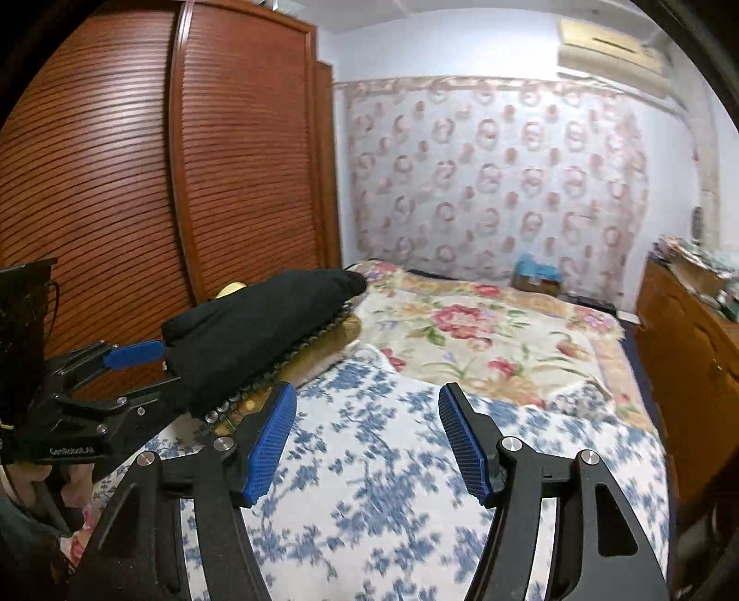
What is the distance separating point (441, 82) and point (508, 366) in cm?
181.1

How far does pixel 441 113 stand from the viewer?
59.53 inches

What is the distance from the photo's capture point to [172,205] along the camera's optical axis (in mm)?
699

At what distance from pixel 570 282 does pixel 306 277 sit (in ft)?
5.895

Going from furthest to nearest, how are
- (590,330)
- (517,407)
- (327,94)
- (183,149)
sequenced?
1. (327,94)
2. (590,330)
3. (183,149)
4. (517,407)

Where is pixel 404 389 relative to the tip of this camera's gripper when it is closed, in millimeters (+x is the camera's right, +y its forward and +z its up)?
(46, 239, -61)

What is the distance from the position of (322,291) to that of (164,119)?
814mm

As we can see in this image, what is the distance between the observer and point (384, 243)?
217.2cm

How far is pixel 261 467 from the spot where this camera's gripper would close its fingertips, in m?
0.065

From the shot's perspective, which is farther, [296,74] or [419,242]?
[419,242]

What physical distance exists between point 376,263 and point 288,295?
1142 mm

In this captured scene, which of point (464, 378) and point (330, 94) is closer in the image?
point (464, 378)

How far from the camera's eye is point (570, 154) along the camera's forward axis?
120.9 cm

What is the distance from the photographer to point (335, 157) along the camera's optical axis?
5.965 feet

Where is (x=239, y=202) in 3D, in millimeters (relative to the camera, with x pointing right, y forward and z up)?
(-468, 903, 408)

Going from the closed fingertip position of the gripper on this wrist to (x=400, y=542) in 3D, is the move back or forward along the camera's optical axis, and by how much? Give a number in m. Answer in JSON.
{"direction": "forward", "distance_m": 0.061}

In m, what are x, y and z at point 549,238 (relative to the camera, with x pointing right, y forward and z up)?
(1.146, 1.519, 0.491)

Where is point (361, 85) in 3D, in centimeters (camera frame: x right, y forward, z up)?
(-5.3, 163.5, 171.7)

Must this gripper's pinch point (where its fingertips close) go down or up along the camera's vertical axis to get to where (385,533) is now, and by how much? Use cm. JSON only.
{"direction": "down", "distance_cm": 15.6}

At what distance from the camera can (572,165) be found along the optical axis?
4.055 feet

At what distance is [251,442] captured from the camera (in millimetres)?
79

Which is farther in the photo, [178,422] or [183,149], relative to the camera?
[183,149]

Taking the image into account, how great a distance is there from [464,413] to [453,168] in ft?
6.351

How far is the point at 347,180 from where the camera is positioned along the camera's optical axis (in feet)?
6.775

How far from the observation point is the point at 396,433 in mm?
306

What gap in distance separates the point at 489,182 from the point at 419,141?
0.557 meters

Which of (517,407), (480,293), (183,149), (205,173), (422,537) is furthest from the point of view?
(480,293)
